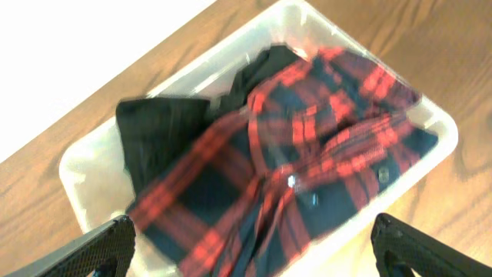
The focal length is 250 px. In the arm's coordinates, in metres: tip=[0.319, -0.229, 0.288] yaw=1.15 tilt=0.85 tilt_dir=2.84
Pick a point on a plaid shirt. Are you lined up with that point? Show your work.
Plaid shirt: pixel (290, 162)
Where the gripper would land if it went straight down: (268, 235)
Gap right in the picture ≈ 0.026 m
Gap up in the picture ≈ 0.075 m
Picture right, in the arm's axes = (cos(yaw), sin(yaw)) = (cos(1.15), sin(1.15)) = (0.408, 0.913)
Picture up, in the arm's axes = (-sin(yaw), cos(yaw)) = (-0.913, 0.408)
Move = gap right × picture right + gap up × picture up = 0.026 × (0.408, 0.913) + 0.075 × (-0.913, 0.408) = (-0.058, 0.054) m
Goal = tip + move = (0.319, -0.229) + (-0.058, 0.054) = (0.261, -0.175) m
Length of the move = √((-0.058)² + 0.054²) = 0.079 m
Lined up (within 0.02 m)? 0.079 ≥ 0.02, so no
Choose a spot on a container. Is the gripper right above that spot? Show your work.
Container: pixel (290, 23)
Where the gripper would land if it went straight down: (268, 235)
Gap right in the picture ≈ 0.037 m
Gap up in the picture ≈ 0.282 m
Picture right, in the arm's axes = (cos(yaw), sin(yaw)) = (cos(1.15), sin(1.15)) = (0.408, 0.913)
Picture up, in the arm's axes = (-sin(yaw), cos(yaw)) = (-0.913, 0.408)
Move = gap right × picture right + gap up × picture up = 0.037 × (0.408, 0.913) + 0.282 × (-0.913, 0.408) = (-0.242, 0.149) m
Goal = tip + move = (0.319, -0.229) + (-0.242, 0.149) = (0.077, -0.080) m
Length of the move = √((-0.242)² + 0.149²) = 0.284 m
Lined up (within 0.02 m)? 0.284 ≥ 0.02, so no
